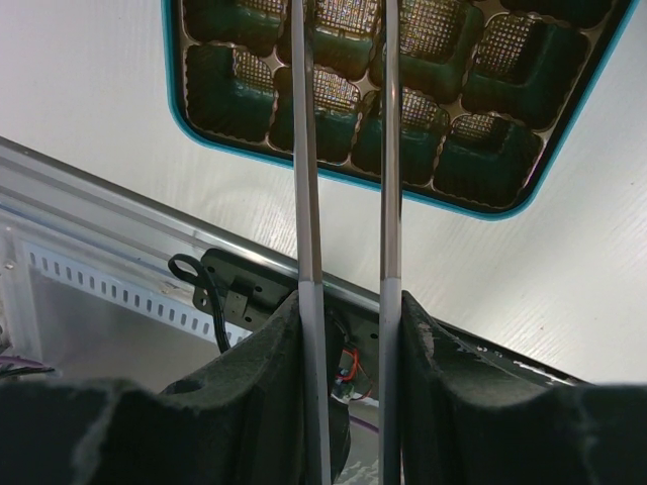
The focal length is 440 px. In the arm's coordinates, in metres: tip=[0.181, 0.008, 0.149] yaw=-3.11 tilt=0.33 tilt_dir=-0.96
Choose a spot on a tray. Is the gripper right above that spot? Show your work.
Tray: pixel (503, 58)
Spot straight below the gripper: (385, 184)
Error right in the image ~ 0.052 m
Error up in the image ~ 0.053 m
Image right, in the arm's axes = (cos(yaw), sin(yaw)) = (cos(-3.11), sin(-3.11)) = (-1.000, -0.032)
Image up, in the arm's axes = (-sin(yaw), cos(yaw)) = (0.032, -1.000)
Move = error right * image right + error up * image up = 0.052 * (-1.000, -0.032) + 0.053 * (0.032, -1.000) = (-0.050, -0.055) m
Goal = tip + move = (0.181, 0.008) + (-0.050, -0.055) = (0.131, -0.047) m
Length of the move = sqrt((-0.050)**2 + (-0.055)**2) = 0.074 m
Lined up (within 0.02 m)? 0.074 >= 0.02, so no
